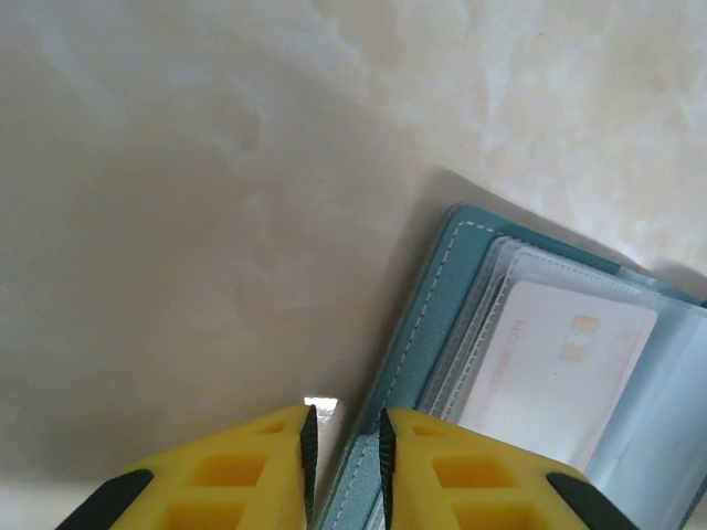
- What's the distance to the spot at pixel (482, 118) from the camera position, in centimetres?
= 8.9
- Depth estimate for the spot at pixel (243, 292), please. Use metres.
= 0.083
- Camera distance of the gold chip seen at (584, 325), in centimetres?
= 10.6
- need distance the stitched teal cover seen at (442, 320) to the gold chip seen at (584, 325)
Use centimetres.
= 4.0
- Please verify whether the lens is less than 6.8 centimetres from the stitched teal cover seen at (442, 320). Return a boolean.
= false
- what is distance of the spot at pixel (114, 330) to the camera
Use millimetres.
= 77
